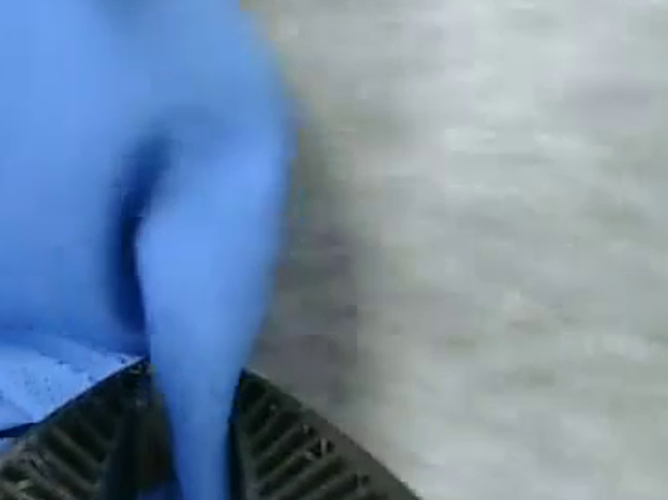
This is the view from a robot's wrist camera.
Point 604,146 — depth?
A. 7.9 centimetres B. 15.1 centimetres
B.

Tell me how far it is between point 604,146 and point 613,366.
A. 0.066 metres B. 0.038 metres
B.

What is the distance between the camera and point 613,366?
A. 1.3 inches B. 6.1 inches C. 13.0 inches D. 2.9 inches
B.

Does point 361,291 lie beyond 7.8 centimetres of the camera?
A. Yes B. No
A.

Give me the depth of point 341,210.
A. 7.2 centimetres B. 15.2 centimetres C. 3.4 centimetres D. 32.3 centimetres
B.

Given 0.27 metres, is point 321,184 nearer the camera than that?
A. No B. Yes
B.

